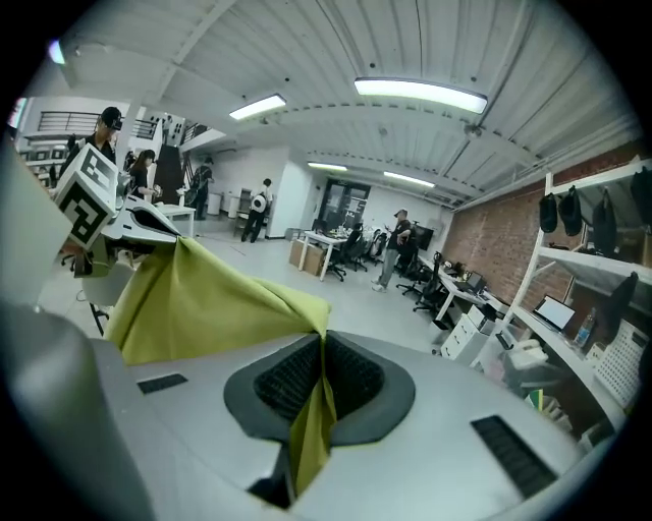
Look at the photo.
Question: Estimate the true distance between point (450,186) and point (401,136). In m, please.
Answer: Approximately 1.81 metres

Question: How far is point (287,215) from where the picture was taken? In m, please.
Answer: Approximately 4.66 metres

Question: Which is the more distant of point (317,136) and point (399,337)?
Answer: Point (317,136)

Question: I want to know how far point (447,192) is from the camera. In m, please.
Answer: Approximately 3.37 metres

Question: Is point (450,186) further away from the camera than point (401,136)? Answer yes or no.
Answer: Yes

Question: Quick one: depth of point (211,204)? In m, please.
Answer: Approximately 4.34 metres

